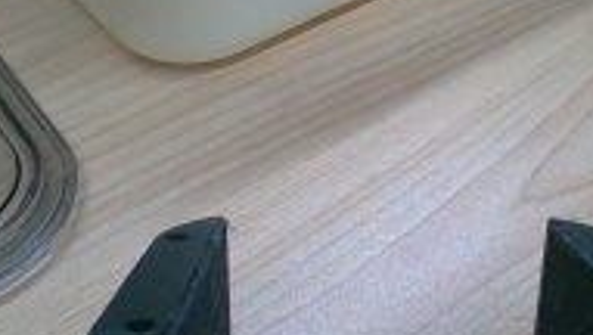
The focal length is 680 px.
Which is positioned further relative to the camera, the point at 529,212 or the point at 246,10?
the point at 246,10

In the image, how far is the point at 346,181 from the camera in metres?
0.16

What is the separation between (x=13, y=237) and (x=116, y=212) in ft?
0.07

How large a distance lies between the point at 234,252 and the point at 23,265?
45mm

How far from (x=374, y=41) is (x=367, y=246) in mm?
75

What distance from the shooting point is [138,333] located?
69mm

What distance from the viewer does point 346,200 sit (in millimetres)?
157

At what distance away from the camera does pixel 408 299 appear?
0.14m

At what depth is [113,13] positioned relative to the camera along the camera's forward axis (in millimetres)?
183

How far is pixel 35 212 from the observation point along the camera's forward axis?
0.494ft

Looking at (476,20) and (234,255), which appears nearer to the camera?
(234,255)

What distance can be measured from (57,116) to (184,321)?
0.12 metres

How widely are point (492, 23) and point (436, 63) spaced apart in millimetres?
28

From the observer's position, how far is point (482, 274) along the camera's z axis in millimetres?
141

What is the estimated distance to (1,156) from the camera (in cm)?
16.4

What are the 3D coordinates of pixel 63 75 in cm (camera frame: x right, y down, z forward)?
(-6.3, -2.4, 18.8)

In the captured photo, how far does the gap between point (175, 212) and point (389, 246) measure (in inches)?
1.93

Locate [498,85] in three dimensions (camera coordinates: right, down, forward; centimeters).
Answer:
(5.5, -2.2, 18.4)

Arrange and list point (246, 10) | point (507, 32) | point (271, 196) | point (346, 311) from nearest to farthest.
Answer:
point (346, 311) < point (271, 196) < point (246, 10) < point (507, 32)

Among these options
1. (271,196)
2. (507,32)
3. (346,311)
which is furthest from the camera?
(507,32)

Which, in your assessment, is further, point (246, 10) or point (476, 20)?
point (476, 20)

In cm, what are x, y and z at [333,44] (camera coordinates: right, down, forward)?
(1.1, -3.5, 19.7)

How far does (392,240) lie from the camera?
0.486 feet
